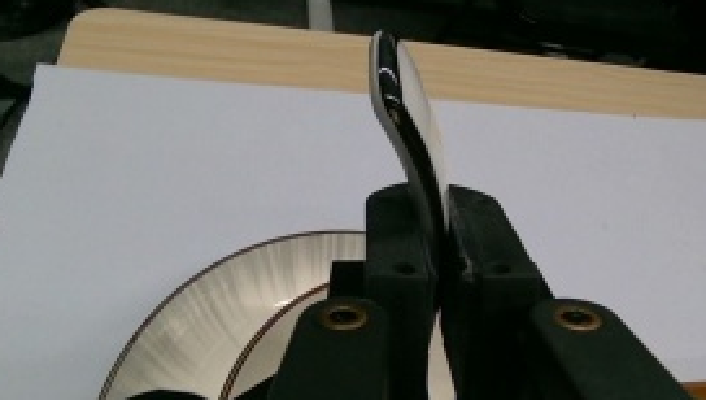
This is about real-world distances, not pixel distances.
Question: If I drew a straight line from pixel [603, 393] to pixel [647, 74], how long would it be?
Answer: approx. 21.2 inches

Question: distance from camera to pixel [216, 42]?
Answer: approx. 16.3 inches

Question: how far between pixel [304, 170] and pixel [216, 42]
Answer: approx. 6.1 inches

